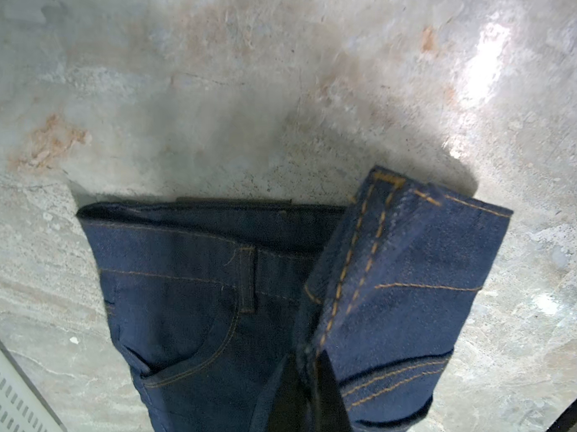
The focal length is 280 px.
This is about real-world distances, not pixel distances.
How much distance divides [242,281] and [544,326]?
0.232 m

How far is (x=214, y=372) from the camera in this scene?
8.70 inches

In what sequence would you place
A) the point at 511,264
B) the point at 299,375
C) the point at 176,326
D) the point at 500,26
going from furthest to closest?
the point at 176,326, the point at 511,264, the point at 500,26, the point at 299,375

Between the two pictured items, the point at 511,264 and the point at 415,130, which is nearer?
the point at 415,130

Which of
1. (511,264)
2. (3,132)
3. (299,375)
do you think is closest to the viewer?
(299,375)

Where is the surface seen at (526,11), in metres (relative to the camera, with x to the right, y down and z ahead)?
(0.100, -0.080, 0.112)

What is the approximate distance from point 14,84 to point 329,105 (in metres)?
0.154

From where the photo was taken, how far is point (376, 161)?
0.148 metres

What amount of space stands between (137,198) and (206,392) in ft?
0.512

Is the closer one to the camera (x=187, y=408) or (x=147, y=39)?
(x=147, y=39)

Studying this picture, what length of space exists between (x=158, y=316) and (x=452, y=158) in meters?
0.212

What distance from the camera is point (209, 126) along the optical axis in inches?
5.66

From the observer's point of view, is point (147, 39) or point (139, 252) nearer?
point (147, 39)

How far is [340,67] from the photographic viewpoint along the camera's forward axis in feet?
0.415

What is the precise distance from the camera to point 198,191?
0.163 metres

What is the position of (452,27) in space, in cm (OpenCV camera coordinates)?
(7.1, -7.6, 11.6)

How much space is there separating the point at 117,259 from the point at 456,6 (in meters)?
0.220

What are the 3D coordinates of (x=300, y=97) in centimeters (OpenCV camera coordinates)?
(0.6, -5.3, 13.4)

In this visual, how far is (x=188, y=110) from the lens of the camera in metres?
0.141

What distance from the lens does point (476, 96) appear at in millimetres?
129

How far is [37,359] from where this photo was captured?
260 millimetres

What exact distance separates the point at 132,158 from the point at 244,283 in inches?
3.75

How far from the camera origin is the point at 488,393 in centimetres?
26.2
